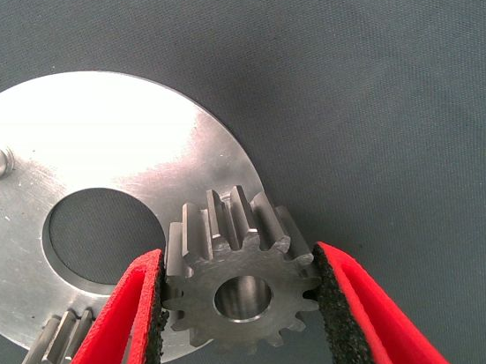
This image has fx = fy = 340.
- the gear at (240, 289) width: 3.8 cm
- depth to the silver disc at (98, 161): 12.7 cm
